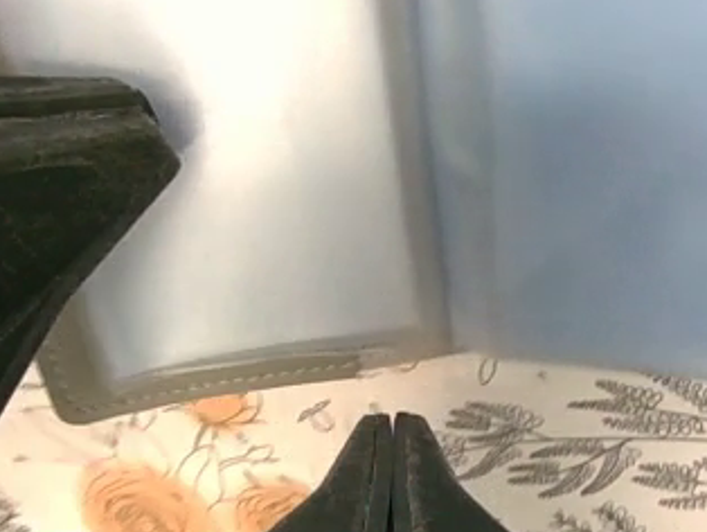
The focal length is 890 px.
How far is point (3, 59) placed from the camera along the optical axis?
15.5 centimetres

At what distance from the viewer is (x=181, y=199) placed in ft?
0.54

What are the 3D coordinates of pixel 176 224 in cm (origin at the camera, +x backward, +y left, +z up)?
(-16.7, 3.3, 0.8)

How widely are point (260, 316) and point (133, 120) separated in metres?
0.06

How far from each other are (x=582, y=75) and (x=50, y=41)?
3.41 inches

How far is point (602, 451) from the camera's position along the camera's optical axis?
178 mm

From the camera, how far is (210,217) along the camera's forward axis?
0.542 feet

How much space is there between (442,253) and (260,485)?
0.09 m

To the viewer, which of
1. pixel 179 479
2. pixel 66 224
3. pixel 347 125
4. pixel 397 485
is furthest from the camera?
pixel 179 479

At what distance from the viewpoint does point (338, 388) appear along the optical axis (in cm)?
19.3

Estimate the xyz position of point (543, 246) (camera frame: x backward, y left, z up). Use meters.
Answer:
(-0.149, -0.032, 0.003)

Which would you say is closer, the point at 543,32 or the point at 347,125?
the point at 543,32

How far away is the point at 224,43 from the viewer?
5.80 inches

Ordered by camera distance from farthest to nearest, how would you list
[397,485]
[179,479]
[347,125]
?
[179,479]
[347,125]
[397,485]

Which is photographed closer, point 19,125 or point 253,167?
point 19,125

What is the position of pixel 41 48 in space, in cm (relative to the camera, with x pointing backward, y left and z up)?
(-15.2, 5.2, 3.6)

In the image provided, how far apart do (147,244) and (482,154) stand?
67 millimetres

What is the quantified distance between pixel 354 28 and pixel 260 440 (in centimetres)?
10.4

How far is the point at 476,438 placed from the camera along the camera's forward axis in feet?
0.61

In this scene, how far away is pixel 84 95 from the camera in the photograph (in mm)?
131

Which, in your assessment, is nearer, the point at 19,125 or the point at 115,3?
the point at 19,125

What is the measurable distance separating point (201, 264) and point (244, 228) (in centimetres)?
1.2

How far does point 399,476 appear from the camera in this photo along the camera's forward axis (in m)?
0.11
